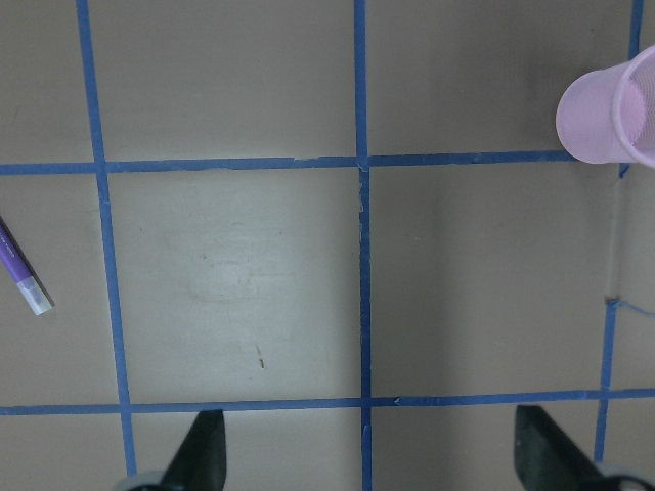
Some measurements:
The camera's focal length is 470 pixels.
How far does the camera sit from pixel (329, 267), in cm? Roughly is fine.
45 centimetres
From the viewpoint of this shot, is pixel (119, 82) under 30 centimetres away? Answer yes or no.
no
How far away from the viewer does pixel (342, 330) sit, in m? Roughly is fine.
0.47 metres
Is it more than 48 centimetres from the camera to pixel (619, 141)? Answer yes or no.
no
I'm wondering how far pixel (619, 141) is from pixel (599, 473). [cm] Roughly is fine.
30 centimetres
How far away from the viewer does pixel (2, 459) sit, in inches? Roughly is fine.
19 inches
